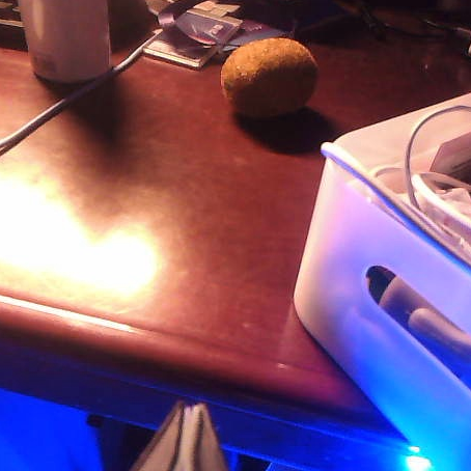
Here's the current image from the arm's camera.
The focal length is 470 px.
What left-right shift would put the TCP in line with the white bottle at (62, 24)?
1. 5 inches left 2. 5 inches right
-> 1. 5 inches left
How far left or right should I steer the arm to line up with the kiwi at (269, 77)?
1. 1 inch left 2. 1 inch right
-> 2. 1 inch right
Find the depth of the white bottle at (62, 24).
1. 27 inches 2. 14 inches
-> 2. 14 inches
In image space from the wrist cam, does the gripper go up or down toward the white bottle at (62, 24)?
1. up 2. down
-> 1. up
Question for the scene: gripper goes 22 inches ahead in its facing direction — is the kiwi at (269, 77) still beyond it?
1. Yes 2. No
-> 2. No
